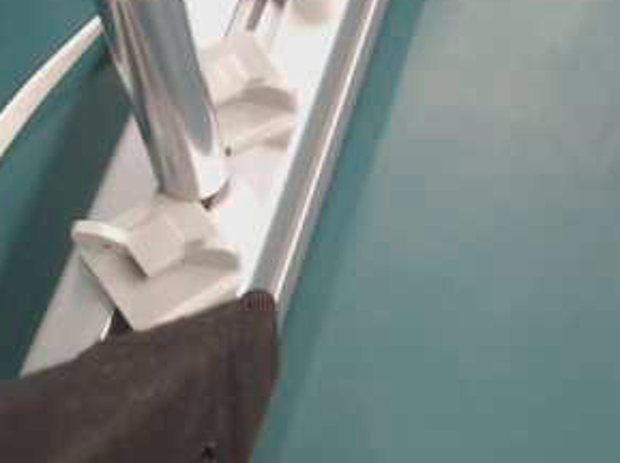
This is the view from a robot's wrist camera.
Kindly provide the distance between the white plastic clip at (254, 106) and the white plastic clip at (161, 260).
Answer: 3.4 centimetres
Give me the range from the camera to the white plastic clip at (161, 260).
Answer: 21.1 centimetres
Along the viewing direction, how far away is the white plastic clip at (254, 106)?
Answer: 22.9 centimetres
